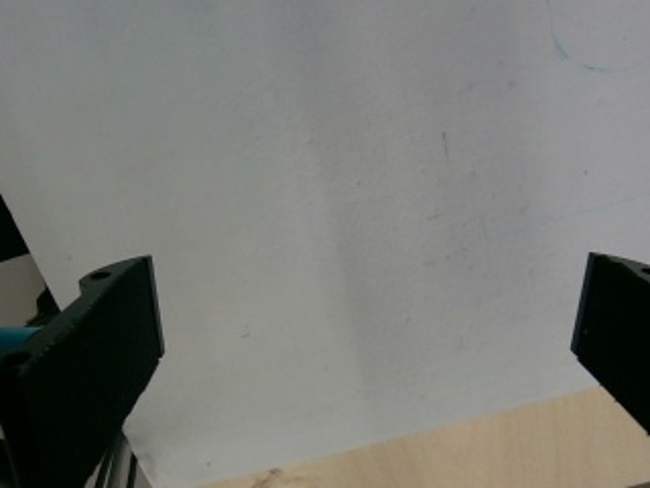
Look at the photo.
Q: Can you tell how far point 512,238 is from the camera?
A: 259 mm
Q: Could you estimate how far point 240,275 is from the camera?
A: 256 mm
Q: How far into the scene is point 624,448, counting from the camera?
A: 335 mm
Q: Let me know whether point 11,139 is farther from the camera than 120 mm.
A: yes
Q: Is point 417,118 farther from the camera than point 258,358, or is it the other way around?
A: point 258,358
